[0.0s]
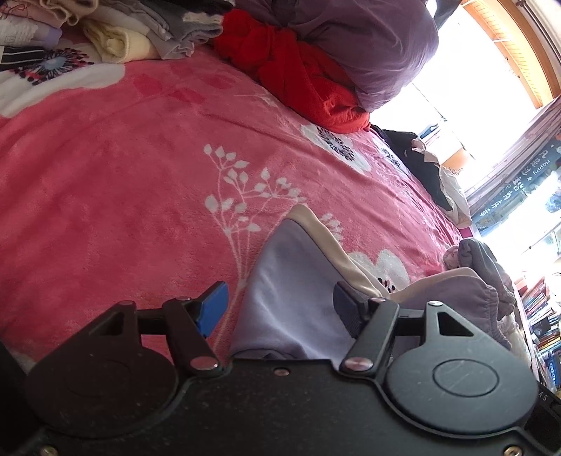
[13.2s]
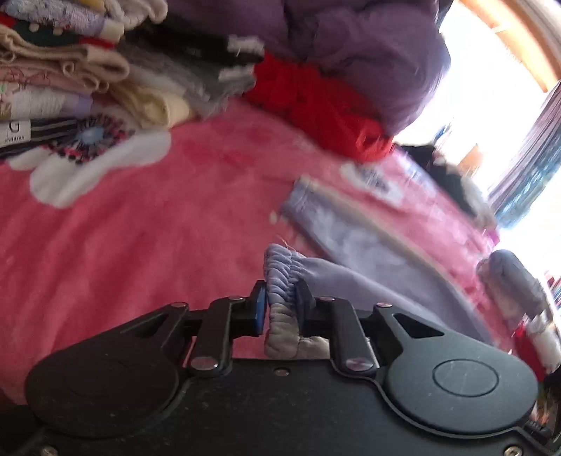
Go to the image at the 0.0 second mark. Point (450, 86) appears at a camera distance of two hundred forty-three centimetres.
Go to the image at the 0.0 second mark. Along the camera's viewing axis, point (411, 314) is nine centimetres out.
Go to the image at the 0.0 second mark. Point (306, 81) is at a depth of forty-eight centimetres.
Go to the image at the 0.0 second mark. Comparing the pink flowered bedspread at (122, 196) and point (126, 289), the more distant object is the pink flowered bedspread at (122, 196).
